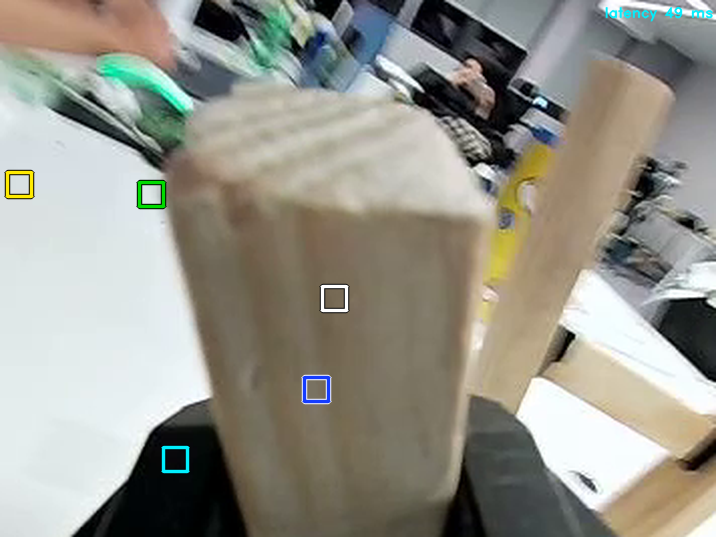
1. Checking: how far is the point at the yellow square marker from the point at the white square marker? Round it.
0.46 m
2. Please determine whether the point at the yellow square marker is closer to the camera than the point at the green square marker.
yes
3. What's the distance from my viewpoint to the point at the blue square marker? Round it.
0.06 m
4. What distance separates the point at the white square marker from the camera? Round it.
0.05 m
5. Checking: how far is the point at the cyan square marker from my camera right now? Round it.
0.06 m
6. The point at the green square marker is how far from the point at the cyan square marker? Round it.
0.52 m
